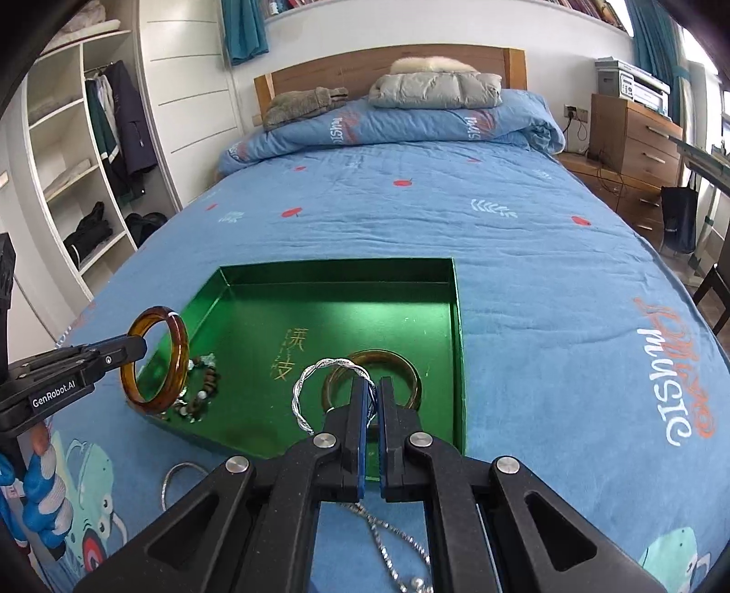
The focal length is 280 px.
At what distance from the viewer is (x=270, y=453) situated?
0.18 m

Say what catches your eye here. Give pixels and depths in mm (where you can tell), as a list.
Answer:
- green tray (283, 292): 324 mm
- twisted silver bracelet (304, 388)
- beaded bracelet (205, 388)
- silver chain (384, 554)
- dark brown bangle (406, 370)
- thin silver bangle (171, 479)

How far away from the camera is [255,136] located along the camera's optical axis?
3.449 ft

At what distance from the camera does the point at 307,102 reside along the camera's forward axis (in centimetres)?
95.4

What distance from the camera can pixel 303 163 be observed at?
896 millimetres

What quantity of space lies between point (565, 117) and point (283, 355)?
1844 millimetres

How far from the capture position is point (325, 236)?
0.43 meters

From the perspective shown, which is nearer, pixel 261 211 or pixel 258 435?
pixel 258 435

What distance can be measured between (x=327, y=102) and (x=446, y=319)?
1190 millimetres

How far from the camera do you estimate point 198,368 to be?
251mm

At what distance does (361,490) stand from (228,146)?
1521 millimetres

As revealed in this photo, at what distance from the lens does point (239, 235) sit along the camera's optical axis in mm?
488

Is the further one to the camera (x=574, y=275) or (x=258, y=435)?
(x=574, y=275)

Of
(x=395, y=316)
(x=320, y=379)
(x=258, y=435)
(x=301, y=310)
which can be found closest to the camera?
(x=258, y=435)

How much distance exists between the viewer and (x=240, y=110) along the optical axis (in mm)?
1396

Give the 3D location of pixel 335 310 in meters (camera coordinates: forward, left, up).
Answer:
(0.289, 0.037, 0.001)

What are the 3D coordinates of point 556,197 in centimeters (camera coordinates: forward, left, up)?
(49.1, -41.3, 25.5)

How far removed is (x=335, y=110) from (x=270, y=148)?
333 millimetres
